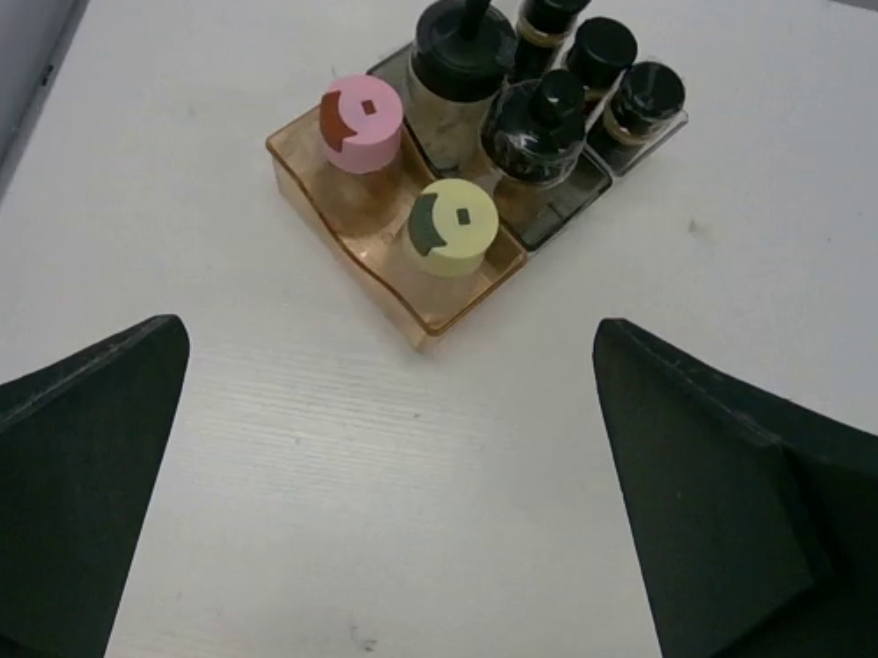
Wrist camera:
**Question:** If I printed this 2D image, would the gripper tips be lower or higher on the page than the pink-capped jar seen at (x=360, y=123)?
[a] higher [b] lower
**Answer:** b

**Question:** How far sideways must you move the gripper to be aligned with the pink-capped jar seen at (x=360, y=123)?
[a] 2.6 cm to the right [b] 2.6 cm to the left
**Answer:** b

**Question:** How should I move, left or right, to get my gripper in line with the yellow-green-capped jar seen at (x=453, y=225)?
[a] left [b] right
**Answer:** b

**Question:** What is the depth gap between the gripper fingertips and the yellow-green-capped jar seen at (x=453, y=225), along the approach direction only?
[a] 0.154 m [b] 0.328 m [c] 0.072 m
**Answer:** a

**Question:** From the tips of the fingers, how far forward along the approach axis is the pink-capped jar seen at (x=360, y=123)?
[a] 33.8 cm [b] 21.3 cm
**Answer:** b

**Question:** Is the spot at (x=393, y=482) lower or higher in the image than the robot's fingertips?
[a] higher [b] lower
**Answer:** b

